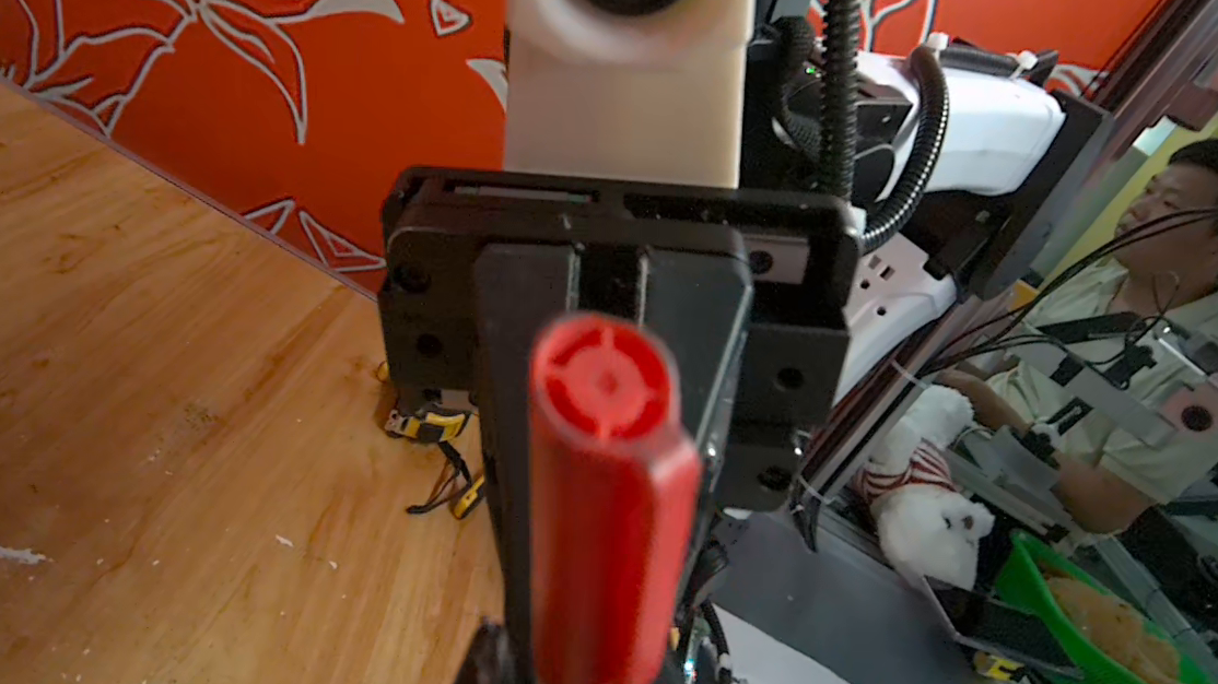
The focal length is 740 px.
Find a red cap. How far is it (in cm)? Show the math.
Position in the image: (612, 613)
Endpoints: (531, 509), (695, 509)
Span in the image = 695 - 531 = 164 px
Actual span ≈ 1.4 cm
Depth = focal length * actual span / span in the image = 740 * 1.4 / 164 = 6.3 cm
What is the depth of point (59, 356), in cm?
48.4
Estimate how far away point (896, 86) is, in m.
0.324
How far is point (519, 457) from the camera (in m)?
0.116
